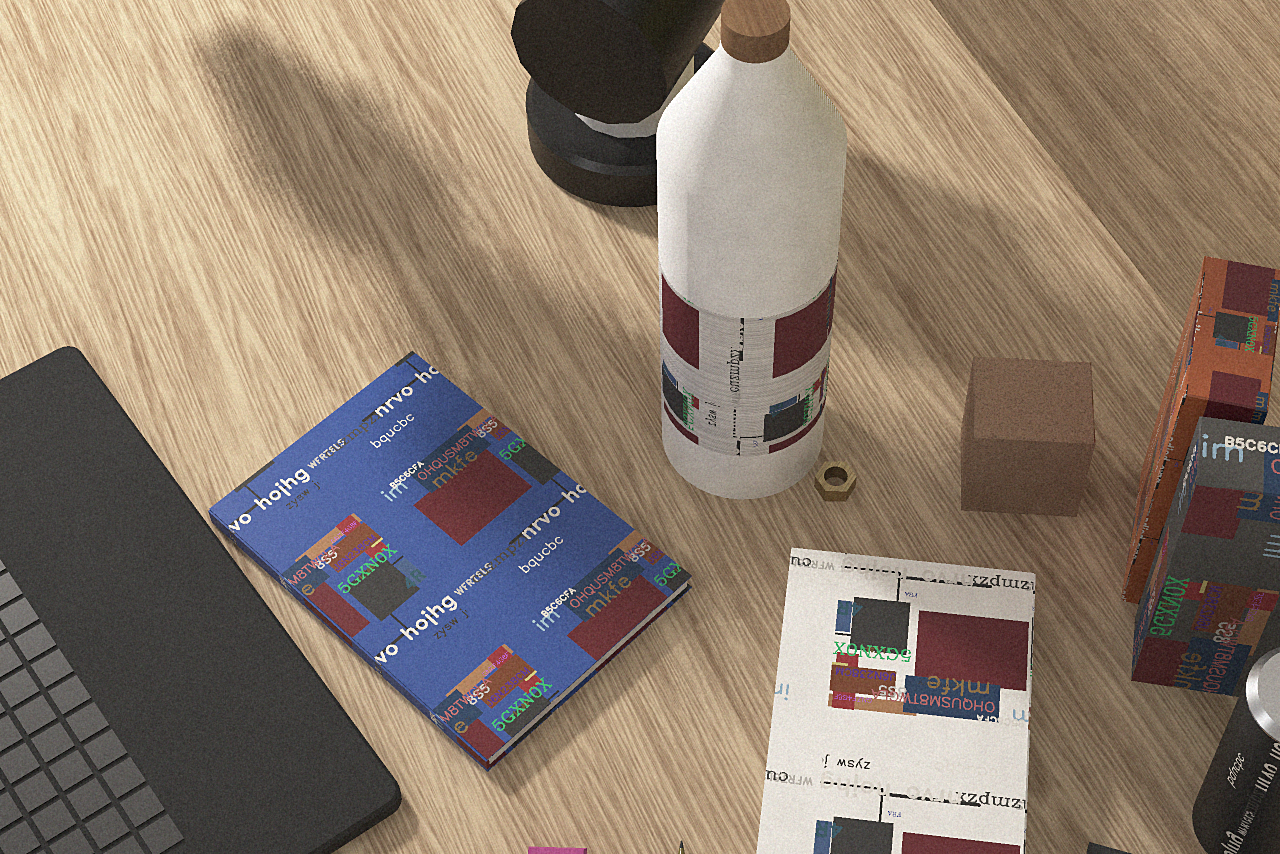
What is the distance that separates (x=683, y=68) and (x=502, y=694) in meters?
0.374

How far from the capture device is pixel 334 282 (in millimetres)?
1258

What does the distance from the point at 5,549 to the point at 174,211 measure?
251mm

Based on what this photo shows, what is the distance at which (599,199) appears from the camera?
128.1 cm

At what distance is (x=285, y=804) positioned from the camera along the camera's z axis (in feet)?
3.449

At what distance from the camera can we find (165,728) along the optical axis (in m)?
1.077

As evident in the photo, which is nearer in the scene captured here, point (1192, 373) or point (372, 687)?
point (1192, 373)

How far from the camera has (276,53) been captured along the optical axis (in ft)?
4.490

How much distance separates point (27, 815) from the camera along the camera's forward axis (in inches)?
41.36

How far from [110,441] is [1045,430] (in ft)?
1.636

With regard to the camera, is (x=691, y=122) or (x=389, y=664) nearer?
(x=691, y=122)

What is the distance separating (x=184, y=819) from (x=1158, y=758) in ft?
1.560

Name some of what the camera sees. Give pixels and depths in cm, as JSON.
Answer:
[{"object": "bottle", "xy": [748, 259], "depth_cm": 100.4}, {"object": "nut", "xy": [837, 472], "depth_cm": 116.8}]

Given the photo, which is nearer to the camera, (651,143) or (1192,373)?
(1192,373)

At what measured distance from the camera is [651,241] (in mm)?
1272

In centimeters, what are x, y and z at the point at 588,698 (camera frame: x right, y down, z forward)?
(-2.6, 13.7, 109.6)

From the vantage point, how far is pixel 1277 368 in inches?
81.15

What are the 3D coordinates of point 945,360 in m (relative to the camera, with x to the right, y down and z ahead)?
(0.171, -0.037, 1.216)
